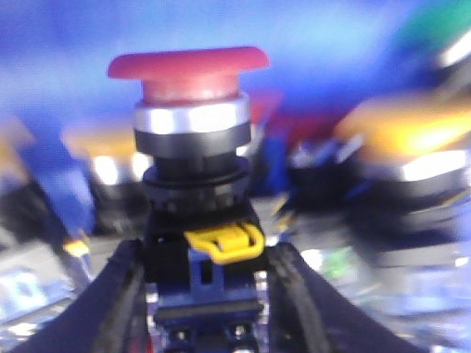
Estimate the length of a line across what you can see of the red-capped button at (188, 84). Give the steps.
Real size ≈ 1.1 cm
Edges: (187, 51), (190, 103)
Size in pixels = sqrt((190 - 187)^2 + (103 - 51)^2) = 52 px
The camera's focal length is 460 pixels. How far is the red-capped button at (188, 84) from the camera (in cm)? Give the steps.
Distance = focal length * real size / size in pixels = 460 * 1.1 / 52 = 9.7 cm
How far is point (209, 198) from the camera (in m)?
0.109
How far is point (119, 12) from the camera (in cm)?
16.8
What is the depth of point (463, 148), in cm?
15.2
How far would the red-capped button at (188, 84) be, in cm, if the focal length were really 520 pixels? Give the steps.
Distance = focal length * real size / size in pixels = 520 * 1.1 / 52 = 11.0 cm
